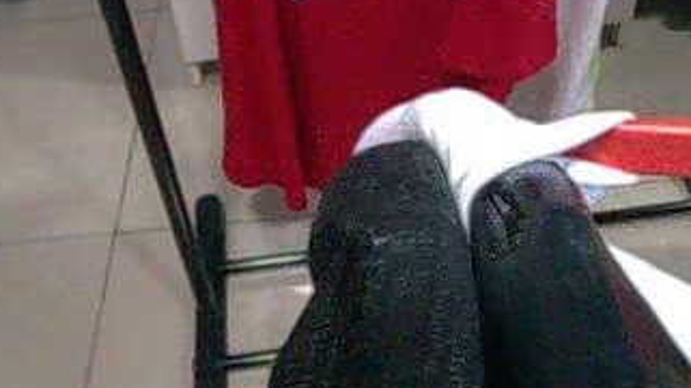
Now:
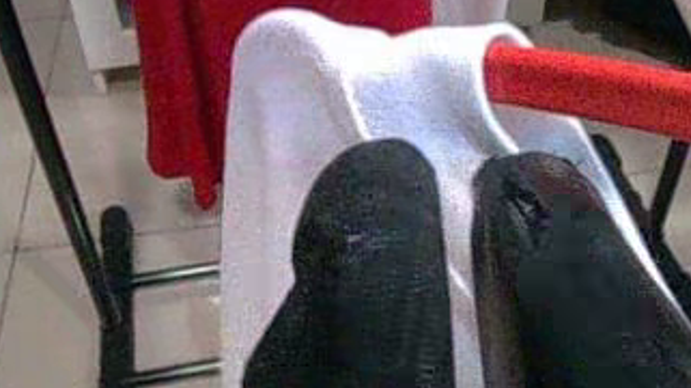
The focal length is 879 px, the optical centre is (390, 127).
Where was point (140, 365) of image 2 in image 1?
[233, 349]
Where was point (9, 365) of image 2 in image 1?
[109, 344]
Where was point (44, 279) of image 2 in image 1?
[141, 263]
